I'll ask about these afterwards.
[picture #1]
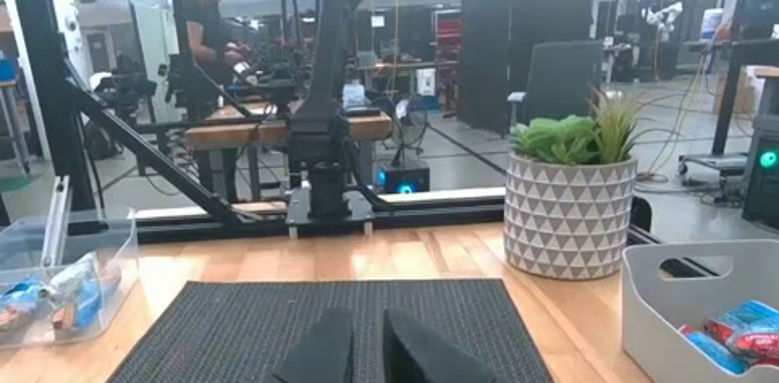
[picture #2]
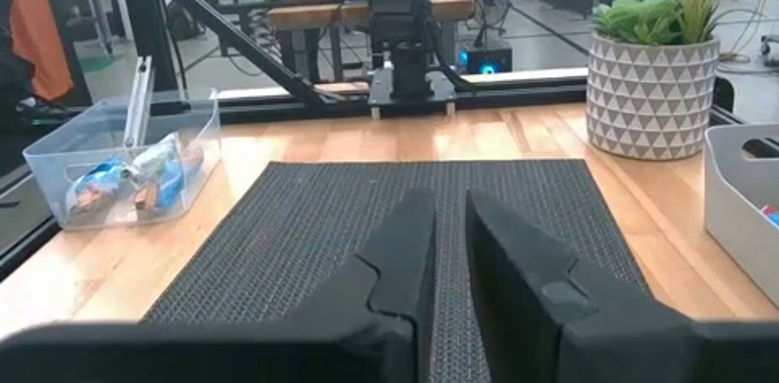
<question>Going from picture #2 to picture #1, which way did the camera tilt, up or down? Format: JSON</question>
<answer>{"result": "up"}</answer>
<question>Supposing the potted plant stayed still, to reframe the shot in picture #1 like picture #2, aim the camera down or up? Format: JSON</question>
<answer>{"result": "down"}</answer>
